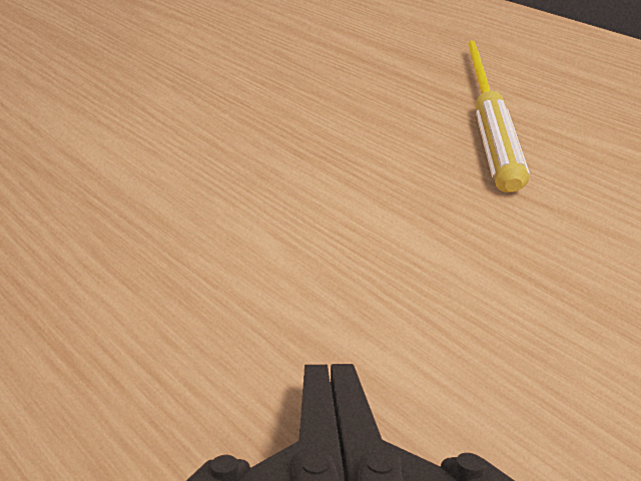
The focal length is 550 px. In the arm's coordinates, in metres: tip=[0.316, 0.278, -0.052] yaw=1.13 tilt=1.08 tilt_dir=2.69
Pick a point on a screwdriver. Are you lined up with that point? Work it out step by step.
Screwdriver: pixel (498, 133)
Spot straight below the gripper: (327, 399)
Gap right in the picture ≈ 0.069 m
Gap up in the picture ≈ 0.101 m
Picture right, in the arm's axes = (cos(yaw), sin(yaw)) = (cos(1.13), sin(1.13)) = (0.427, 0.904)
Picture up, in the arm's axes = (-sin(yaw), cos(yaw)) = (-0.904, 0.427)
Move = gap right × picture right + gap up × picture up = 0.069 × (0.427, 0.904) + 0.101 × (-0.904, 0.427) = (-0.062, 0.106) m
New position = tip + move = (0.316, 0.278) + (-0.062, 0.106) = (0.254, 0.384) m
Distance to move = √((-0.062)² + 0.106²) = 0.123 m
Lined up (within 0.02 m)? 0.123 ≥ 0.02, so no
